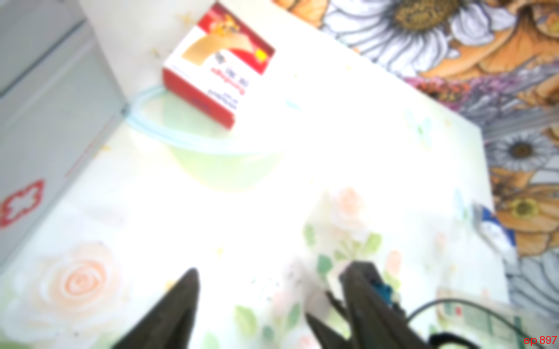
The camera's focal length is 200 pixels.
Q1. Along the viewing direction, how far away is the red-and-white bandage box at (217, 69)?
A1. 25.8 cm

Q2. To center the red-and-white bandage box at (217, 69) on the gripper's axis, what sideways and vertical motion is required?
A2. 7.3 cm left, then 8.0 cm up

